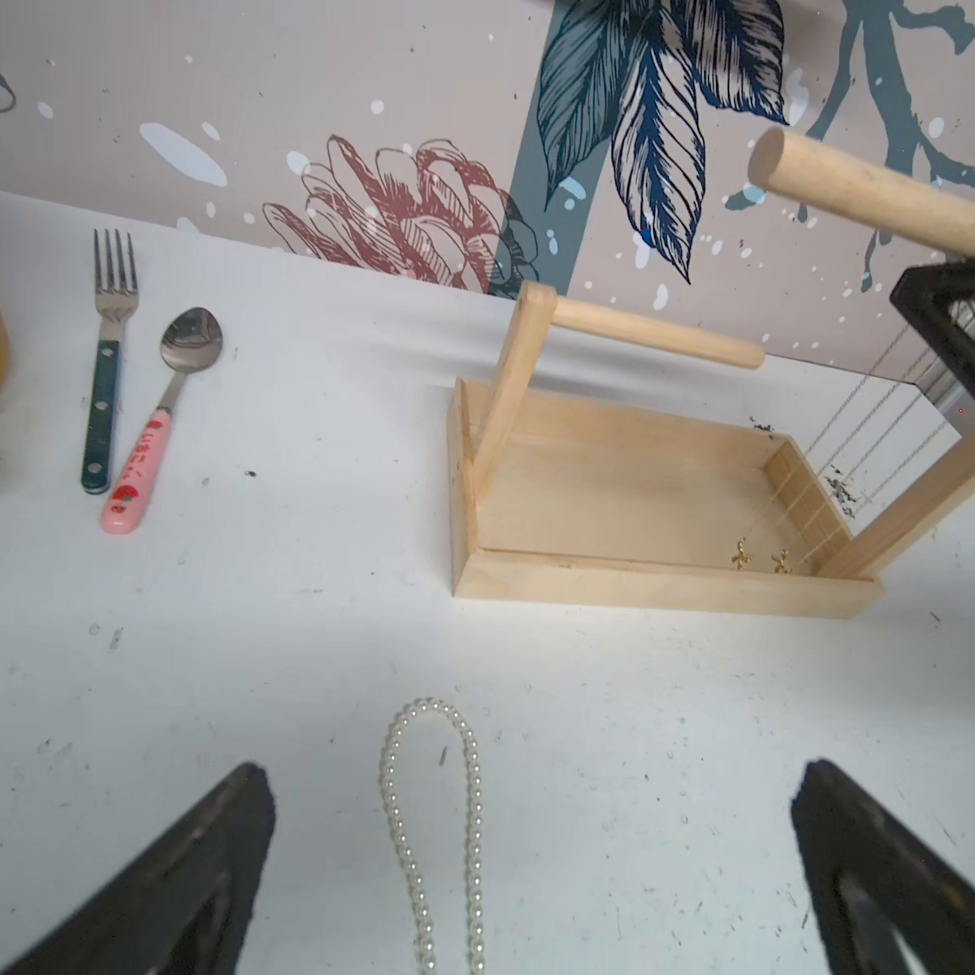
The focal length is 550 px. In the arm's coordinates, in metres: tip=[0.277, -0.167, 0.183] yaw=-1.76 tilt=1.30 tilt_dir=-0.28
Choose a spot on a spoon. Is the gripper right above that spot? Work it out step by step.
Spoon: at (189, 343)
Where the gripper would land: (386, 956)
Gap right in the picture ~ -0.188 m
Gap up in the picture ~ 0.291 m
Picture right, in the arm's axes = (cos(yaw), sin(yaw)) = (cos(-1.76), sin(-1.76)) = (-0.188, -0.982)
Picture up, in the arm's axes = (-sin(yaw), cos(yaw)) = (0.982, -0.188)
Move = gap right * picture right + gap up * picture up = -0.188 * (-0.188, -0.982) + 0.291 * (0.982, -0.188) = (0.321, 0.130) m
Target = tip + move = (0.277, -0.167) + (0.321, 0.130) = (0.598, -0.037) m
Distance to move = sqrt(0.321**2 + 0.130**2) = 0.346 m
Lined up (within 0.02 m)? 0.346 >= 0.02, so no
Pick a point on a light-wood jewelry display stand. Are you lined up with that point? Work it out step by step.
Light-wood jewelry display stand: at (607, 499)
Where the gripper would land: (386, 956)
Gap right in the picture ~ 0.116 m
Gap up in the picture ~ 0.254 m
Picture right, in the arm's axes = (cos(yaw), sin(yaw)) = (cos(-1.76), sin(-1.76)) = (-0.188, -0.982)
Picture up, in the arm's axes = (-sin(yaw), cos(yaw)) = (0.982, -0.188)
Move = gap right * picture right + gap up * picture up = 0.116 * (-0.188, -0.982) + 0.254 * (0.982, -0.188) = (0.228, -0.162) m
Target = tip + move = (0.277, -0.167) + (0.228, -0.162) = (0.505, -0.329) m
Distance to move = sqrt(0.228**2 + (-0.162)**2) = 0.280 m
Lined up (within 0.02 m)? 0.280 >= 0.02, so no
